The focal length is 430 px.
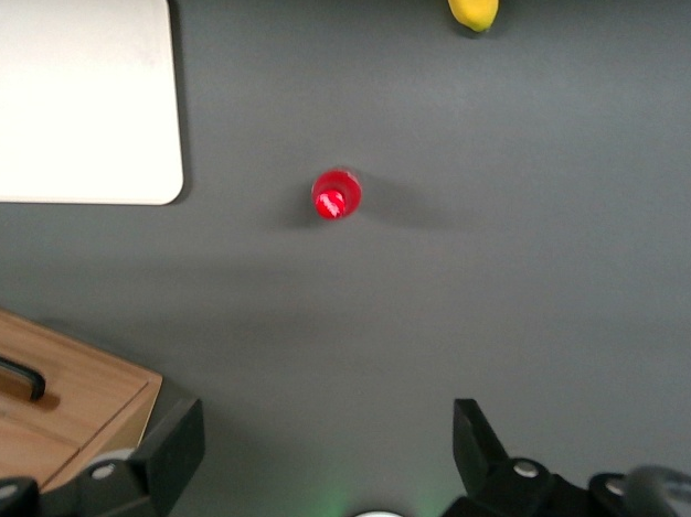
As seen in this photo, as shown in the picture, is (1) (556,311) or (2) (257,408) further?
(2) (257,408)

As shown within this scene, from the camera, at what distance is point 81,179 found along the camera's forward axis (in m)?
0.553

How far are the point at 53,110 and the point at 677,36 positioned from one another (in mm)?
756

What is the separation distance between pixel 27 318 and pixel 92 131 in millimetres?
291

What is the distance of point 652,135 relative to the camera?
51.8 centimetres

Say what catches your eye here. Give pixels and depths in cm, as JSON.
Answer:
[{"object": "bottle", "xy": [337, 195], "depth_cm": 41.1}]

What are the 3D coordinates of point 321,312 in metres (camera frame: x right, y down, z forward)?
(-0.033, 0.075, 0.592)

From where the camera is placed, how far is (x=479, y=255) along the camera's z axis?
56.4 centimetres

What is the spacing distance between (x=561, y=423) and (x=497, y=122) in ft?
1.480

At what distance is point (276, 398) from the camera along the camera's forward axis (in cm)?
63.1

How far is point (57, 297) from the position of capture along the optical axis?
0.599 metres

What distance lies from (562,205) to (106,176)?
59.1cm

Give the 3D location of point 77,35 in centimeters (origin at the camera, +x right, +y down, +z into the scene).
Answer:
(-32.0, -26.7, 50.9)

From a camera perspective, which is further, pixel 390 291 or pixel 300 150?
pixel 390 291

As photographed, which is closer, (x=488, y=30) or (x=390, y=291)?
(x=488, y=30)

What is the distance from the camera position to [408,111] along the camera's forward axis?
0.520 m

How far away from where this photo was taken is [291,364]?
615mm

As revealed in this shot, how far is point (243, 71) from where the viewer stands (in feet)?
1.686
